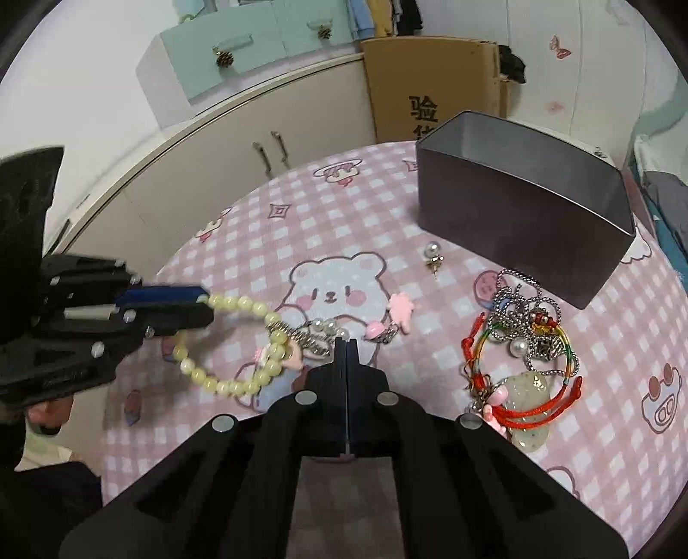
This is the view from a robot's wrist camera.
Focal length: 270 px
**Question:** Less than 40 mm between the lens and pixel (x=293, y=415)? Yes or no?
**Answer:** no

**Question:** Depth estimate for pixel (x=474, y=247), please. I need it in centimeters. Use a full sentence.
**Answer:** Pixel (x=474, y=247) is at a depth of 16.5 cm.

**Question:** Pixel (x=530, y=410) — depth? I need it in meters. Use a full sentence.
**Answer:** Pixel (x=530, y=410) appears at a camera distance of 0.093 m.

